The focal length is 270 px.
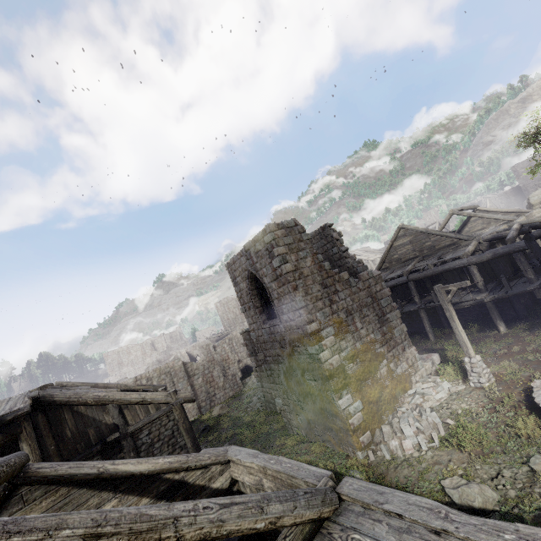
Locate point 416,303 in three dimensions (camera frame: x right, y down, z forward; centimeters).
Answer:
(1091, 250, 2023)

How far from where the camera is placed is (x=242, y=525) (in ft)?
12.1

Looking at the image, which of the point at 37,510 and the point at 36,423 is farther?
the point at 36,423

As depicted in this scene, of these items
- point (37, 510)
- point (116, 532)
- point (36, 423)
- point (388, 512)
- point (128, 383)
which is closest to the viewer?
point (116, 532)

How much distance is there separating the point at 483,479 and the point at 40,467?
11.8 m

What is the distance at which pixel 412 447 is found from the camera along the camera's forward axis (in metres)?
10.4

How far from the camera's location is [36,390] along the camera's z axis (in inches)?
433

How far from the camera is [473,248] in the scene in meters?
17.7

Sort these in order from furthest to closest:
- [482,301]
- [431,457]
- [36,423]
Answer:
1. [482,301]
2. [36,423]
3. [431,457]

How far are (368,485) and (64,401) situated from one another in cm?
1225

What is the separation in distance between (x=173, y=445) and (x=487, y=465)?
1232 centimetres

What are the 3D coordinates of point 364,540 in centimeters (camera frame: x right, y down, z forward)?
(136, 391, 391)

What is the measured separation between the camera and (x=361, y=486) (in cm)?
477

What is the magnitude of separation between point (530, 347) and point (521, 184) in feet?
233

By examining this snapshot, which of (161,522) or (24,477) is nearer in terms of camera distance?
(161,522)

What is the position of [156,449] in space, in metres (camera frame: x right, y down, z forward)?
(-5.21, 8.19, 12.39)

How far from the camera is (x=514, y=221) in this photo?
2162 centimetres

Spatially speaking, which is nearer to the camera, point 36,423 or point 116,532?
point 116,532

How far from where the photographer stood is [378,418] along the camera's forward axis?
12094mm

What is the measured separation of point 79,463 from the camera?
6.48 metres

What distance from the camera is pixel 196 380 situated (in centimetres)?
2884

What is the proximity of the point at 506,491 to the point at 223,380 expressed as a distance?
26.5 metres

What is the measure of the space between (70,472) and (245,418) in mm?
16940
